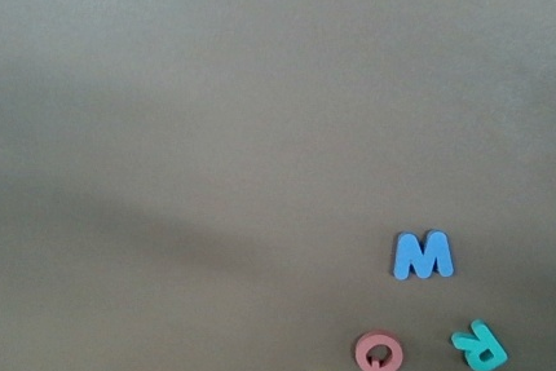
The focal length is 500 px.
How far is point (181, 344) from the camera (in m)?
0.359
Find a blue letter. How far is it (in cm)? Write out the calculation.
Position in the image: (436, 259)
Opposite edges: (394, 257), (449, 252)
Apparent span = sqrt((449 - 394)**2 + (257 - 252)**2) = 55 px
Physical span ~ 3.6 cm
Depth = focal length * physical span / apparent span = 500 * 3.6 / 55 = 32.7 cm
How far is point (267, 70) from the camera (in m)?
0.315
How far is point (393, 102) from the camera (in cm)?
31.6
